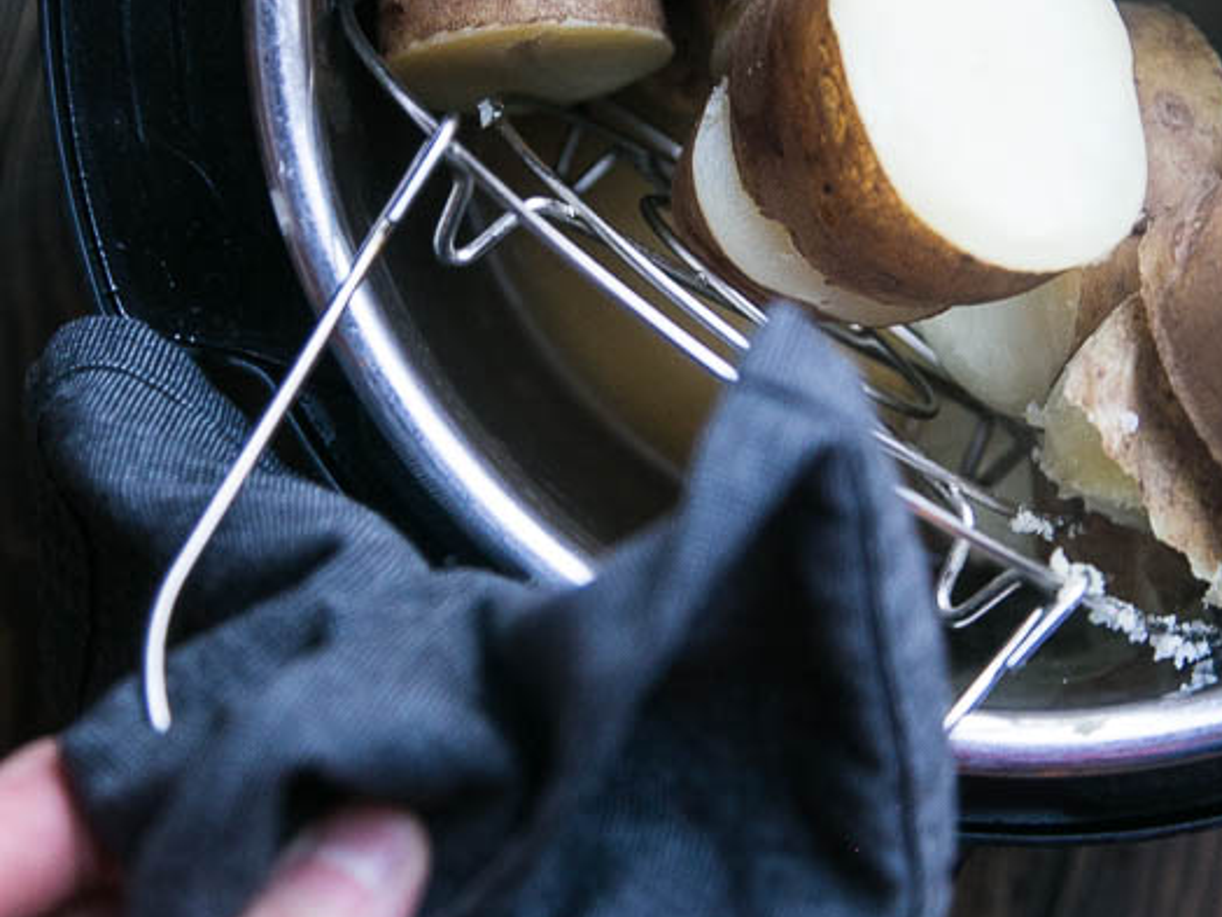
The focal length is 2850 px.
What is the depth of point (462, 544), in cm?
42.6
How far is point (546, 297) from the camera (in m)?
0.48
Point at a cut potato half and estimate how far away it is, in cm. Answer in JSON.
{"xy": [940, 94], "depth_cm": 42.1}
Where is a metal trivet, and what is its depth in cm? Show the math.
Position in the image: (731, 325)
Edge pixels: (385, 213), (1216, 633)
Size in pixels = √((1216 - 385)² + (633 - 213)²) = 931 px
Actual size ≈ 14.7 cm
Distance = focal length · actual size / size in pixels = 2850 · 14.7 / 931 = 45.0 cm
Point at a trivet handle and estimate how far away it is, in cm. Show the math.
Position in the image: (276, 421)
Edge pixels: (145, 705), (444, 117)
Size in pixels = √((444 - 145)² + (705 - 117)²) = 660 px
Actual size ≈ 9.1 cm
Distance = focal length · actual size / size in pixels = 2850 · 9.1 / 660 = 39.3 cm
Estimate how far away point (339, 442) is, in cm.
43.5
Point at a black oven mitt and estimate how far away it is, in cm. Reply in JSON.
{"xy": [572, 824], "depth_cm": 37.4}
